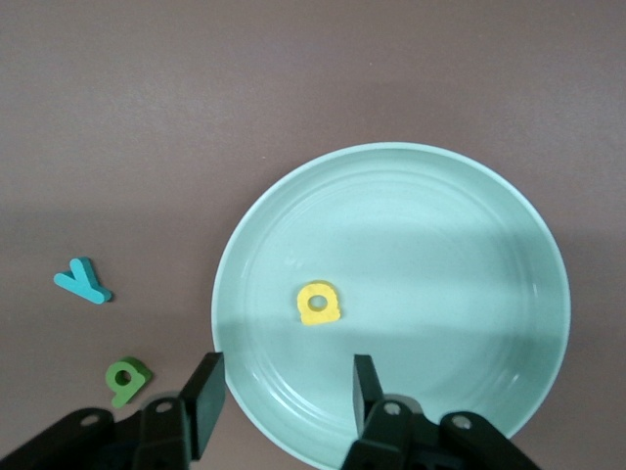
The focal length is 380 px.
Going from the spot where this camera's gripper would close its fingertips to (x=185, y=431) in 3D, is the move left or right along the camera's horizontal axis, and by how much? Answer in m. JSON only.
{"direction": "left", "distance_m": 0.026}

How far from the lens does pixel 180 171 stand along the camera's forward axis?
0.231 m

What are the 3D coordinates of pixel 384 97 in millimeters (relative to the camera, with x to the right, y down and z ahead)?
(40, -80, 217)

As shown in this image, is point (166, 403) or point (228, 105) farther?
point (228, 105)

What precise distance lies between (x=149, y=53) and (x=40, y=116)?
0.079 meters

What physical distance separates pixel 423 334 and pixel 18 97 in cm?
28.8

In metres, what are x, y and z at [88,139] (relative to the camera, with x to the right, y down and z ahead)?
(-0.140, -0.060, 0.231)

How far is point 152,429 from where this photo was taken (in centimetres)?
10.5

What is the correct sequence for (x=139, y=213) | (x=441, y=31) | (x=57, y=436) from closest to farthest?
(x=57, y=436) → (x=441, y=31) → (x=139, y=213)

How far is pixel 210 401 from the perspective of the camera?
0.457 ft

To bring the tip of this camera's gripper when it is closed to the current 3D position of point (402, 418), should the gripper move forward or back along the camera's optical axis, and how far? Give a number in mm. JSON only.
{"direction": "back", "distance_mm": 54}

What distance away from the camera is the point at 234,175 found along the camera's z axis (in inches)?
9.03

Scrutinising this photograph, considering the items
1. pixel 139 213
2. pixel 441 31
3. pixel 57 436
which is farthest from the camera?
pixel 139 213

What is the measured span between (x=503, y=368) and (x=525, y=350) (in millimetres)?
18

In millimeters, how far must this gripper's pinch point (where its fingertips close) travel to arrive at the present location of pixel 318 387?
87

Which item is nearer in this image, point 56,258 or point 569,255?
point 569,255

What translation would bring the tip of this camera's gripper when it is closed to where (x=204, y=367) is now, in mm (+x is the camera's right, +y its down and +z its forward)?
(-31, -10, -22)

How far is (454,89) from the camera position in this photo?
0.703 feet

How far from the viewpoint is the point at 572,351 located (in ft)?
0.765

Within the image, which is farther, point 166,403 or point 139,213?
point 139,213

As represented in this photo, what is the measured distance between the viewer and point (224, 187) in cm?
23.1

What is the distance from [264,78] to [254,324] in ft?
0.481

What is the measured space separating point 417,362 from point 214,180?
169 mm

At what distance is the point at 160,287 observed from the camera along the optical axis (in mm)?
243

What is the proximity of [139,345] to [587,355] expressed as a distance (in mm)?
287

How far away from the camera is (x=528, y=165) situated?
21.8 centimetres

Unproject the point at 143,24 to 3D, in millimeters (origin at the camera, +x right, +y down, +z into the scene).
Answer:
(-101, -123, 219)
